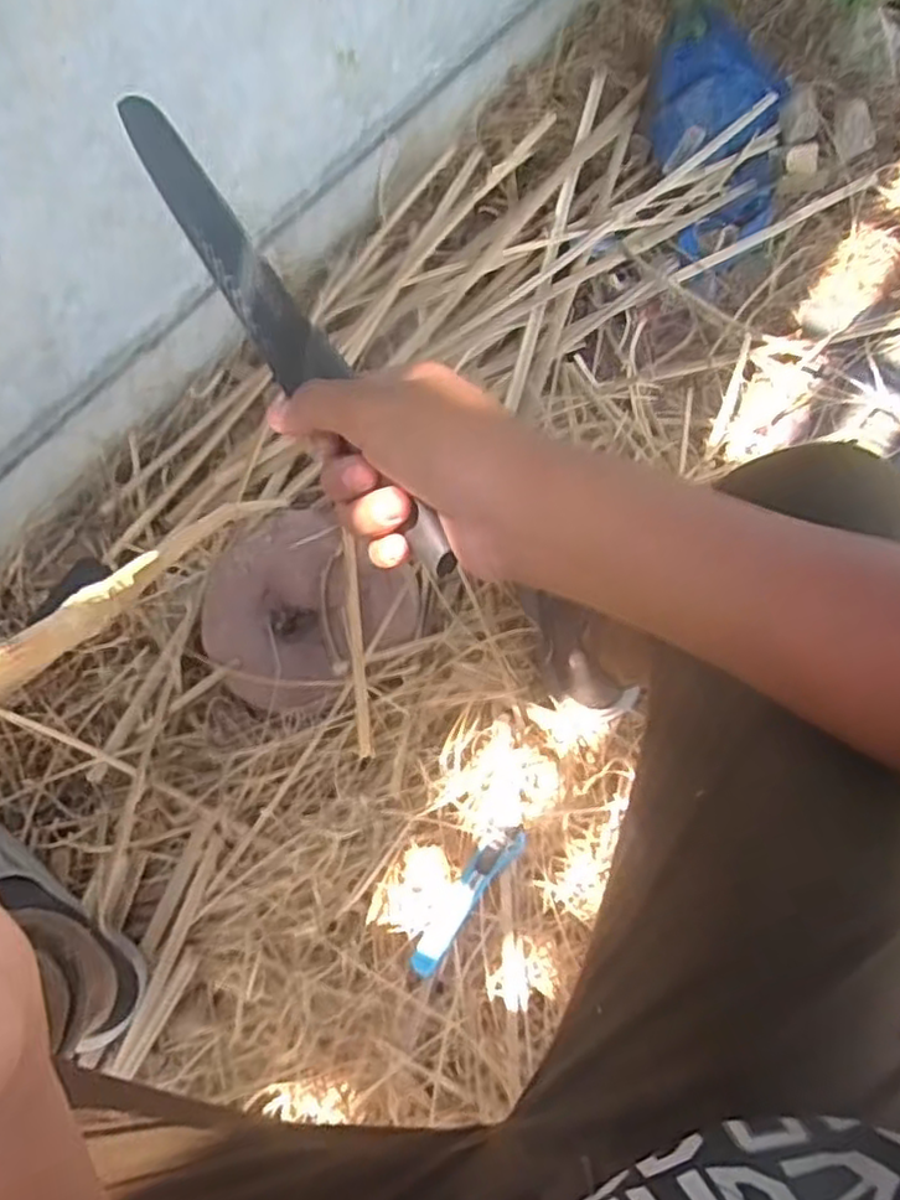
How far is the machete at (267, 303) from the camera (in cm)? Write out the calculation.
Edge pixels: (118, 109), (452, 567)
Actual size: about 26.3 cm
Size in pixels = sqrt((452 - 118)^2 + (567 - 109)^2) = 567 px
Focal length: about 820 px
Depth = focal length * actual size / size in pixels = 820 * 26.3 / 567 = 38.0 cm
